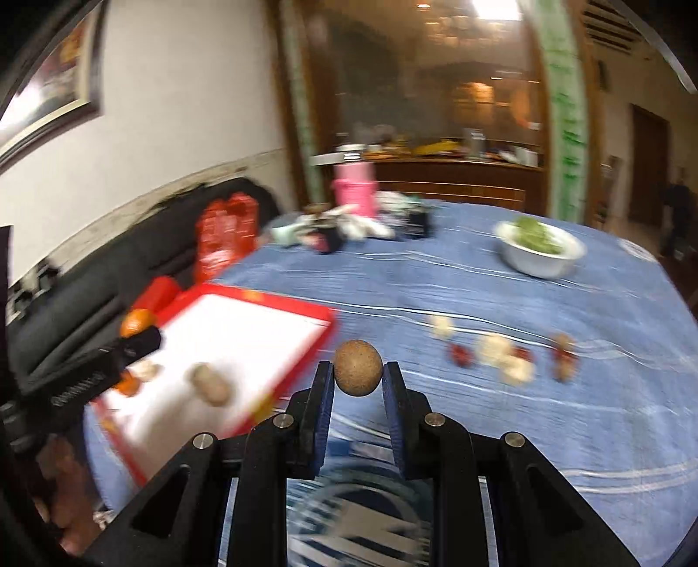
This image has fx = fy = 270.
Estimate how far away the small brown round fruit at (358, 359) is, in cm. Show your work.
True size ≈ 2.6 cm
Endpoints: (358, 339), (358, 396)
Apparent size = 396 - 339 = 57 px
Distance = focal length × true size / apparent size = 270 × 2.6 / 57 = 12.3 cm
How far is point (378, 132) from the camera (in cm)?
131.2
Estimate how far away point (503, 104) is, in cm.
87.2
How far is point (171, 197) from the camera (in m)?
1.11
